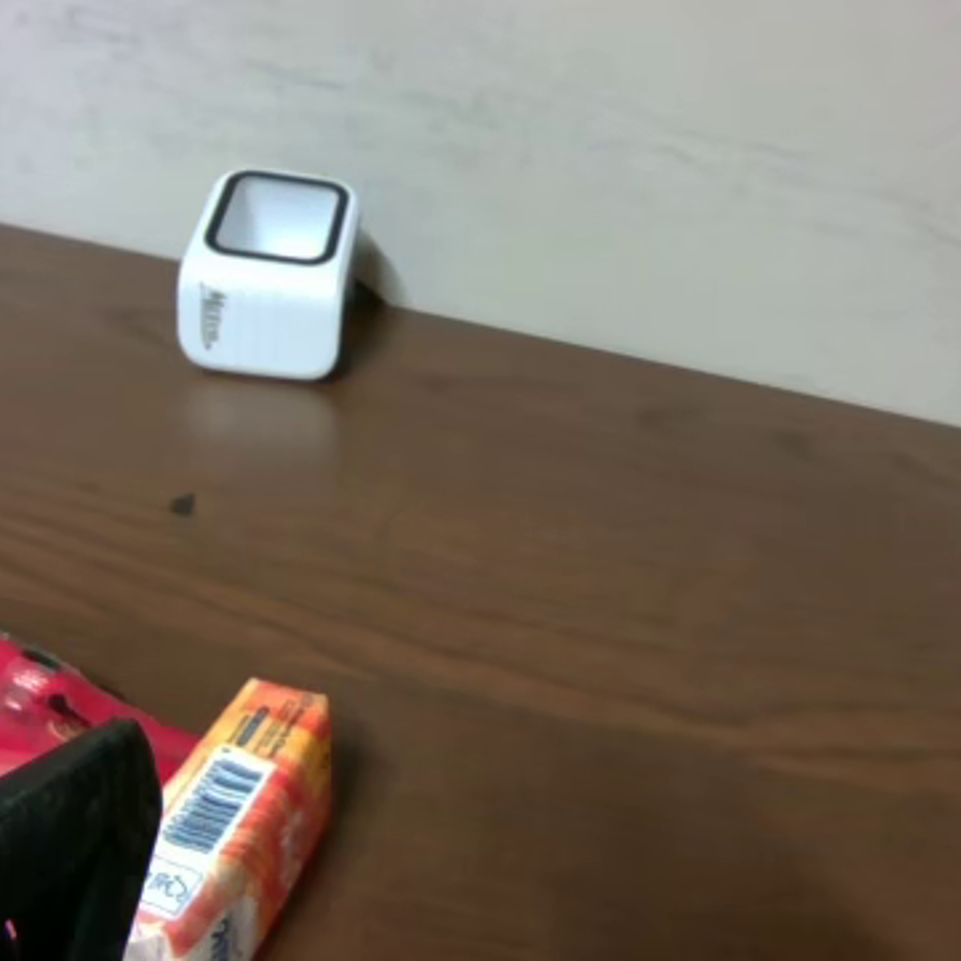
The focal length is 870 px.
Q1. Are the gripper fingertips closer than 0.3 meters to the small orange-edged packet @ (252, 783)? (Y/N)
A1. Y

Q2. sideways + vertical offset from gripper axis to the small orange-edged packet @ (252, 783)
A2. left 0.082 meters, down 0.087 meters

